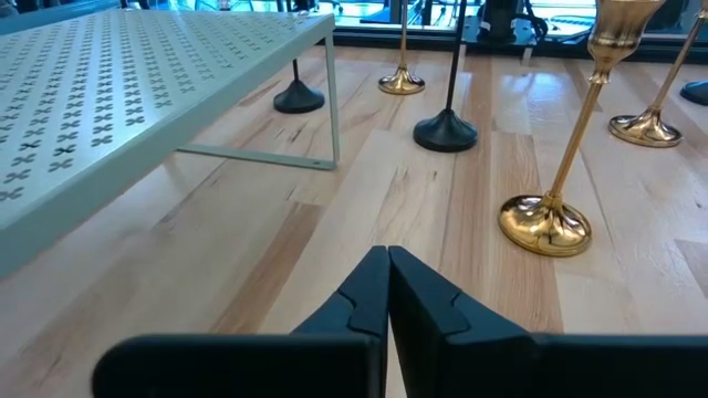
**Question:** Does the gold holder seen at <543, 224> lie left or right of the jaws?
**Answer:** Right, no doubt.

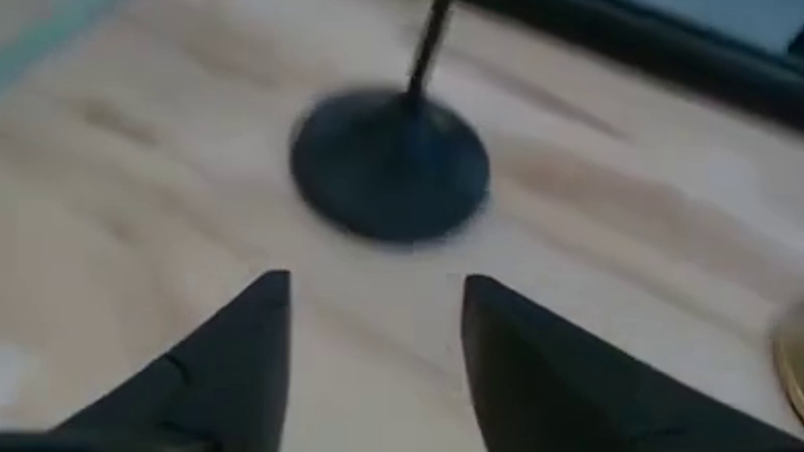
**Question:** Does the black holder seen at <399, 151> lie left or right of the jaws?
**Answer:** Right, no doubt.

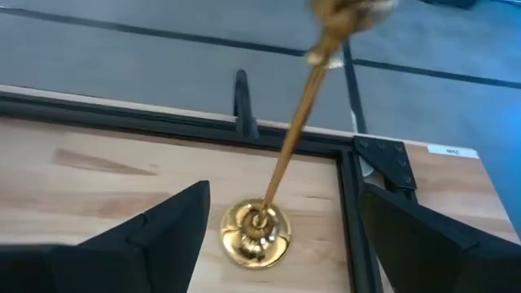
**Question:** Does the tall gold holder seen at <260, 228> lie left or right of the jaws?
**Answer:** Left, no doubt.

